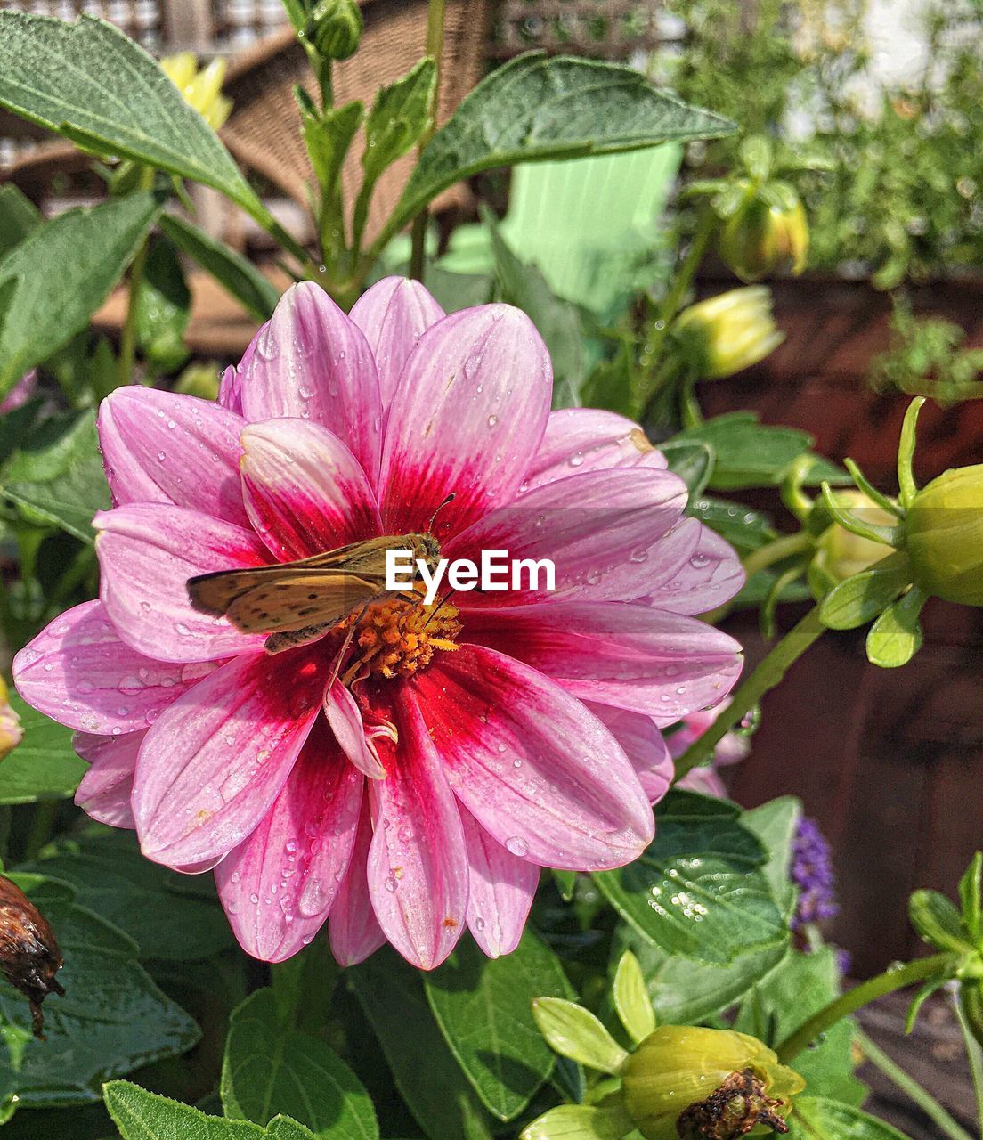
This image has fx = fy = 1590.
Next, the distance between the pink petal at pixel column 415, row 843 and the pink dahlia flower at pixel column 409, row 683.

The distance separating the pink petal at pixel column 415, row 843 and the pink dahlia flower at pixel column 409, row 683 is roughly 0.020 m.

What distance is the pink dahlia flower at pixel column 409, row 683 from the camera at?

The z-distance from the camera to the pink dahlia flower at pixel column 409, row 683 is 0.168 m.

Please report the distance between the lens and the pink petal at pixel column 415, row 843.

The pink petal at pixel column 415, row 843 lies at roughly 0.154 m from the camera.

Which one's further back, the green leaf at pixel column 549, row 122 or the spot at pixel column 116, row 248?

Seen from the camera, of the green leaf at pixel column 549, row 122 and the spot at pixel column 116, row 248 the further one is the spot at pixel column 116, row 248.

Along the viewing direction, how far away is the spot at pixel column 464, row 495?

Relative to the camera, the spot at pixel column 464, row 495 sits at a depth of 0.163 m.

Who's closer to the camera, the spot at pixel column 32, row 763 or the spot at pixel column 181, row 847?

Of the spot at pixel column 32, row 763 and the spot at pixel column 181, row 847, the one in front from the camera's view is the spot at pixel column 181, row 847.

